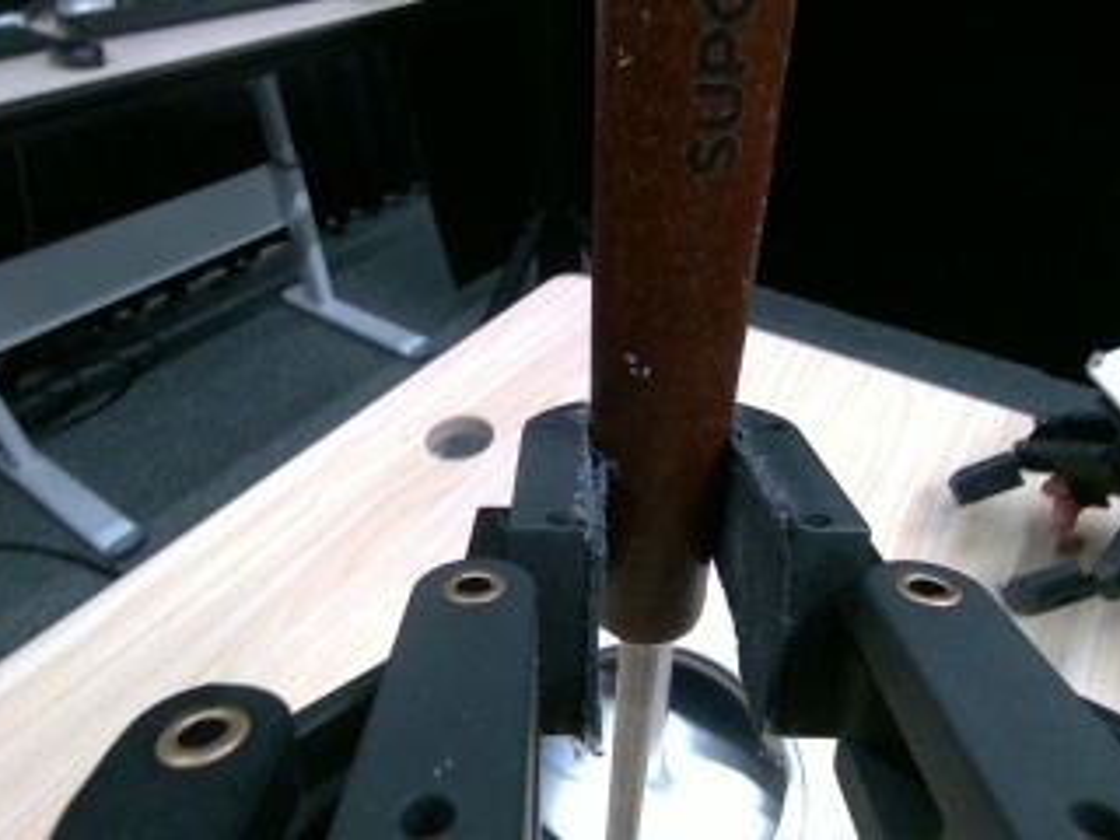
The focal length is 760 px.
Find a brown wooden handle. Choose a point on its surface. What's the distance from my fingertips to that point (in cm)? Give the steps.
Where the fingertips would meet: at (653, 470), depth ≈ 11.4 cm
Brown wooden handle: at (694, 57), depth ≈ 6.9 cm
Forward = object depth - fingertip depth = 6.9 - 11.4 = -4.5 cm
Right of the fingertips ≈ 0.0 cm
Down from the fingertips ≈ -4.1 cm
Total distance = sqrt(forward^2 + right^2 + down^2) = sqrt((-4.5)^2 + 0.0^2 + (-4.1)^2) = 6.1 cm
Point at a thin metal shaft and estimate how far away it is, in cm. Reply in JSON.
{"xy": [642, 680], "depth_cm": 13.1}
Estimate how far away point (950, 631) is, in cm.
6.4
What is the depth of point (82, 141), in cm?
159.8
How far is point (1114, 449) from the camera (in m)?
0.404
